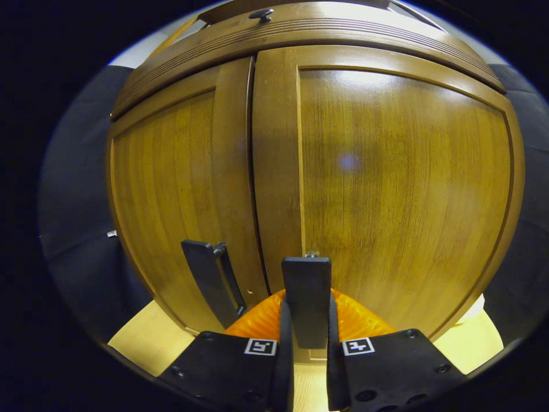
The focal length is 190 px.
Query: Which one's nearer, the point at column 180, row 162 or the dark upright handle @ column 307, row 297?
Result: The dark upright handle @ column 307, row 297.
Query: Under 20 cm from the camera, the point at column 465, row 225?
Result: Yes.
Query: Can you see whether the point at column 244, row 329 or the point at column 306, row 122 is farther from the camera?
Result: The point at column 306, row 122.
Query: Compute the norm of the vector from the point at column 306, row 122 to the dark upright handle @ column 307, row 297.
Result: 12.4 cm.
